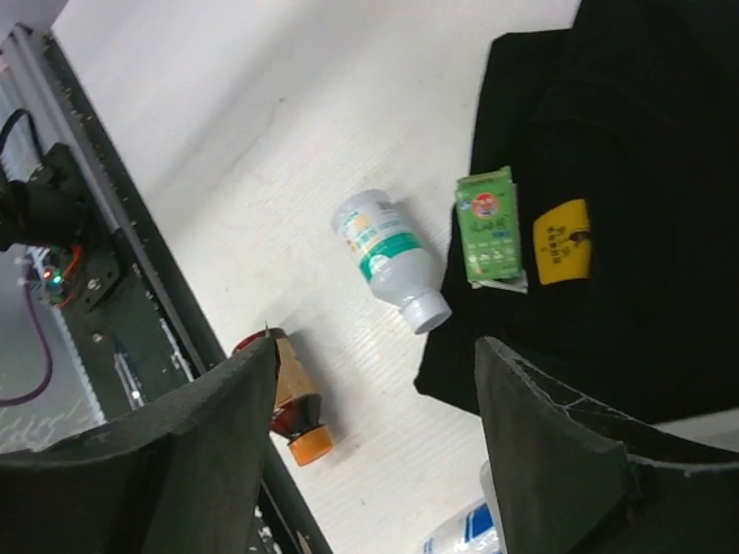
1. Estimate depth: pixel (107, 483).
5.7 cm
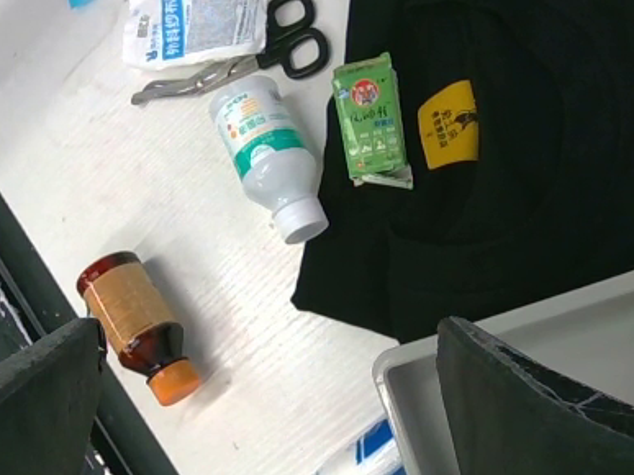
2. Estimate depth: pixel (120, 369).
42.6 cm
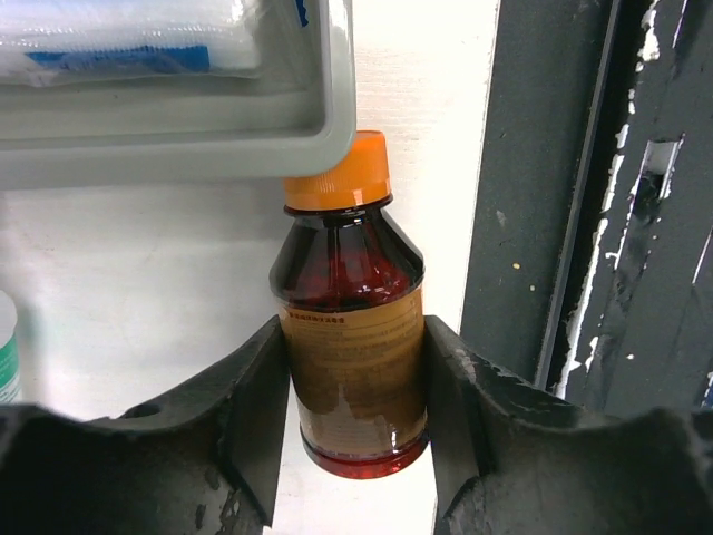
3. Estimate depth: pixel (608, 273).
15.3 cm
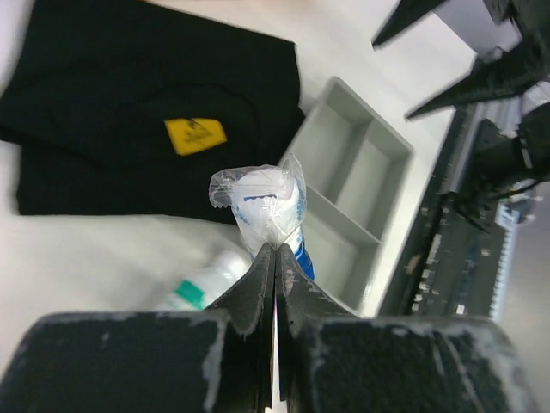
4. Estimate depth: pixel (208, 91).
32.3 cm
